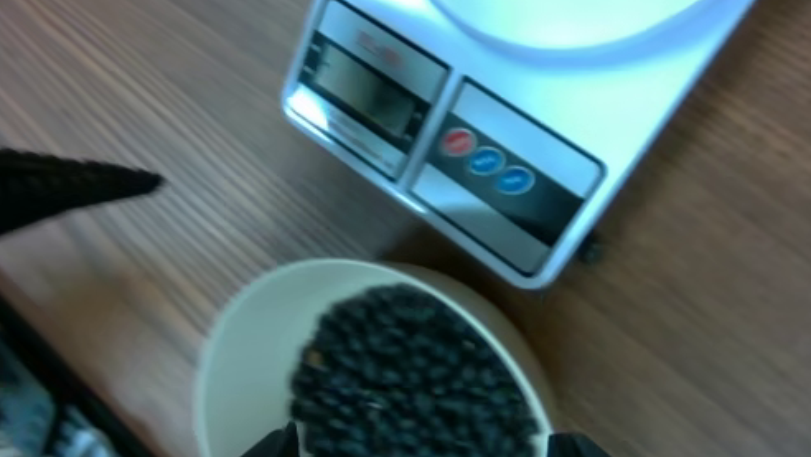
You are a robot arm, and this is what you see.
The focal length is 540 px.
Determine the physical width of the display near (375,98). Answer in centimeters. 1.8 centimeters.
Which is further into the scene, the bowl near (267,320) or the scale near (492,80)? The bowl.
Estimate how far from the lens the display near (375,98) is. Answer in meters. 0.233 meters.
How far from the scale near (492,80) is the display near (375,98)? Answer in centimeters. 5.4 centimeters.
